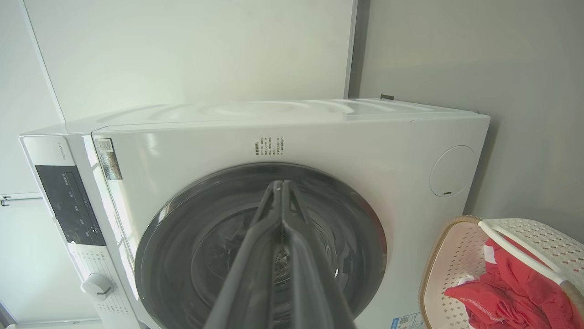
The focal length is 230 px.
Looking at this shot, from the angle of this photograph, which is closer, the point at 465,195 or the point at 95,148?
the point at 95,148

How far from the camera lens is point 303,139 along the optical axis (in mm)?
382

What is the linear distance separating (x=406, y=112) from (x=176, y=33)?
791mm

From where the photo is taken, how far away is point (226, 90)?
0.86m

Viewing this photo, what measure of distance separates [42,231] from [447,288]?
144.3 centimetres

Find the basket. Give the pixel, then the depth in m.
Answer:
(450,270), 0.451 m

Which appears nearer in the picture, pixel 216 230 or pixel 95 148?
pixel 95 148

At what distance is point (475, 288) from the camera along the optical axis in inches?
15.67

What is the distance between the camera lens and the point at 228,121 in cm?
37.6

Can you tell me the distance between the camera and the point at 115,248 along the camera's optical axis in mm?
433

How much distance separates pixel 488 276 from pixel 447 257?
69 millimetres

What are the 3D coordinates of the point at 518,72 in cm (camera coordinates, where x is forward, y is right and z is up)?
(39.7, 41.6, 20.4)

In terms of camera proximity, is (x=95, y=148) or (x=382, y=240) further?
(x=382, y=240)

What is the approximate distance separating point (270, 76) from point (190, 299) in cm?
77.6

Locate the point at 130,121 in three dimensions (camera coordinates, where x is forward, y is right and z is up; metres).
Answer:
(0.395, -0.287, 0.111)

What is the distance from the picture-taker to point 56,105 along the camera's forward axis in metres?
0.77

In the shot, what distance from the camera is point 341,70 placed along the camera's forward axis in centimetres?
89.8

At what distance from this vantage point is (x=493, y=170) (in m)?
0.46
